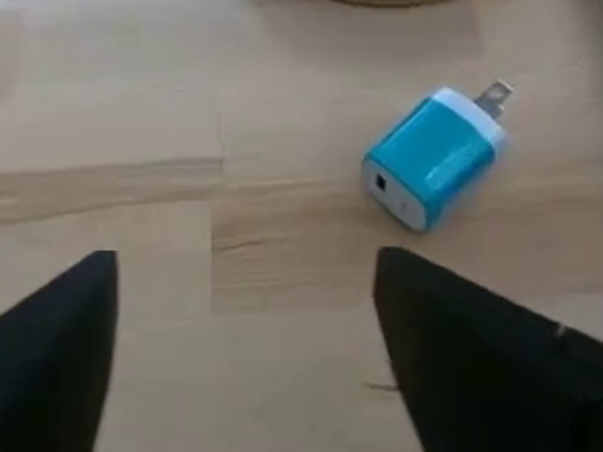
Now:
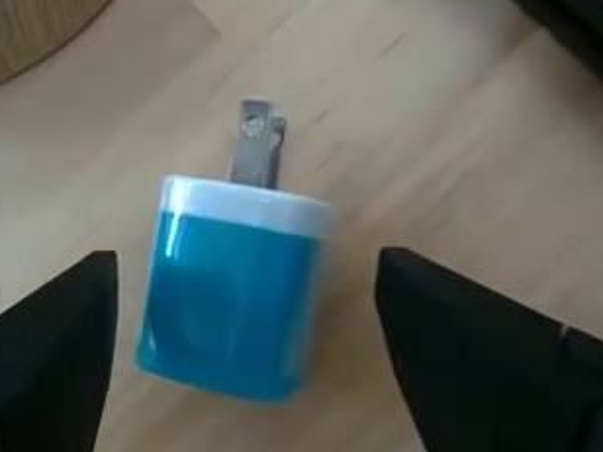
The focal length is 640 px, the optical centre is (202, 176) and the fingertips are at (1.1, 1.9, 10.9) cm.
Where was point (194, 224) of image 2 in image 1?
[443, 110]
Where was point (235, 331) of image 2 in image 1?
[435, 170]
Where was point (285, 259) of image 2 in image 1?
[477, 153]
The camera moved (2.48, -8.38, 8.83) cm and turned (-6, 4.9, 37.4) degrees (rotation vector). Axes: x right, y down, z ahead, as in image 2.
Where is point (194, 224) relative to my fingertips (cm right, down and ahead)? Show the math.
In image 1: (443, 110)
Lens distortion: small
Without the rotation = (443, 110) rotated by (6, -4.9, -37.4) degrees = (281, -69)
Disparity in y = -69 - 224 = -293 px
Pixels from centre = -69 - 176 = -245 px
Depth = (focal length * move down - pixels from centre * move ahead) / disparity = (640 * (-8.38) - (-245) * 8.83) / (-293) = (-5363.2 - (-2163.35)) / (-293) = -3199.85 / (-293) = 10.9 cm
Right of the camera = (x - centre x) * depth / focal length = (194 - 202) * 10.9 / 640 = -0.1 cm
Down from the camera = (y - centre y) * depth / focal length = (224 - 176) * 10.9 / 640 = 0.8 cm
Offset = (right, down, depth) - fingertips = (-0.1, 0.8, 10.9) - (1.1, 1.9, 10.9) = (-1.2, -1.1, 0.0) cm
Between the fingers? yes
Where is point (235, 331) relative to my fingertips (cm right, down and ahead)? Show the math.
In image 1: (435, 170)
Lens distortion: small
Without the rotation = (435, 170) rotated by (6, -4.9, -37.4) degrees = (310, -14)
Disparity in y = -14 - 331 = -345 px
Pixels from centre = -14 - 176 = -190 px
Depth = (focal length * move down - pixels from centre * move ahead) / disparity = (640 * (-8.38) - (-190) * 8.83) / (-345) = (-5363.2 - (-1677.7)) / (-345) = -3685.5 / (-345) = 10.7 cm
Right of the camera = (x - centre x) * depth / focal length = (235 - 202) * 10.7 / 640 = 0.6 cm
Down from the camera = (y - centre y) * depth / focal length = (331 - 176) * 10.7 / 640 = 2.6 cm
Offset = (right, down, depth) - fingertips = (0.6, 2.6, 10.7) - (1.1, 1.9, 10.9) = (-0.5, 0.7, -0.2) cm
Between the fingers? yes
